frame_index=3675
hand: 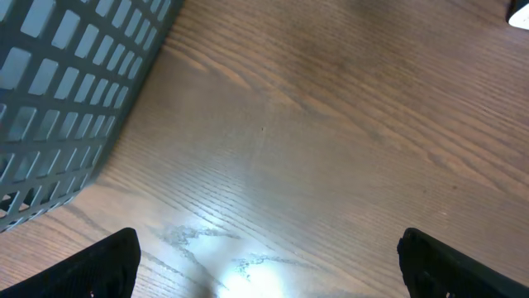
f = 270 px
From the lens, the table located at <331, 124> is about 346 mm away.
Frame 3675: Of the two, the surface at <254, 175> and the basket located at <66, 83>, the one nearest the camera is the basket located at <66, 83>.
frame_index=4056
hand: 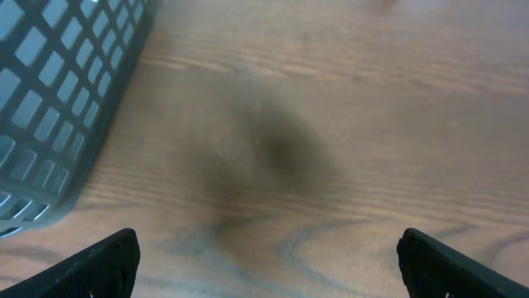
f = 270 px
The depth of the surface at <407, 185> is 308 mm.
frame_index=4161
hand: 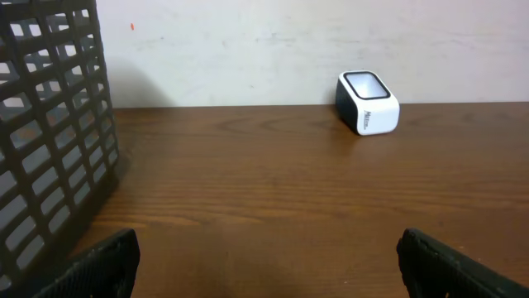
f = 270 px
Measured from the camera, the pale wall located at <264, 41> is 550 mm away.
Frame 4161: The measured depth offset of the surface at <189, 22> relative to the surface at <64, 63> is 279 mm.
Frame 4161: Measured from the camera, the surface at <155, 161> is 430 mm away.
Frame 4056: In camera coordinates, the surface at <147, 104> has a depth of 334 mm.
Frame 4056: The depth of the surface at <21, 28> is 172 mm.
